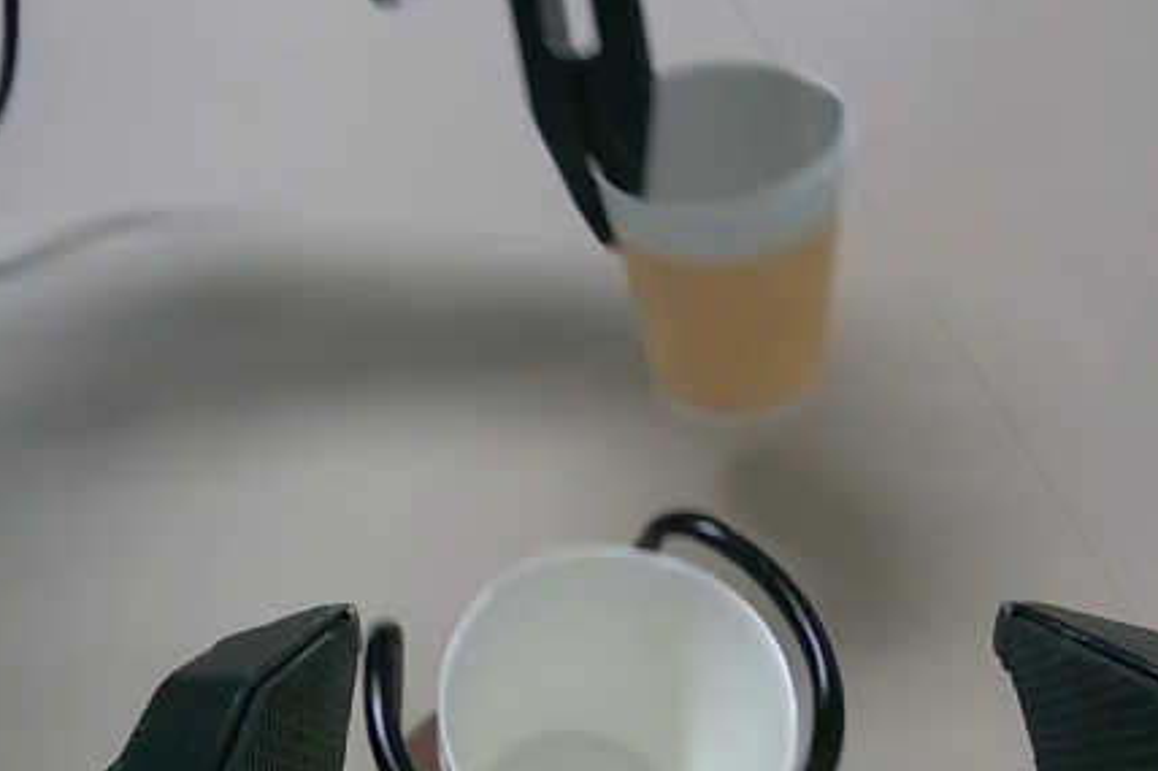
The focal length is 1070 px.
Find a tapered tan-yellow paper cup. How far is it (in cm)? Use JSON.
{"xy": [726, 242], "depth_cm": 29.0}
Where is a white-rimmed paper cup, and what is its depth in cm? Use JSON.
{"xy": [618, 691], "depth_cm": 27.8}
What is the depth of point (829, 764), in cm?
20.4
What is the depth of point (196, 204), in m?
0.428
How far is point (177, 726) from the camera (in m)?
0.074
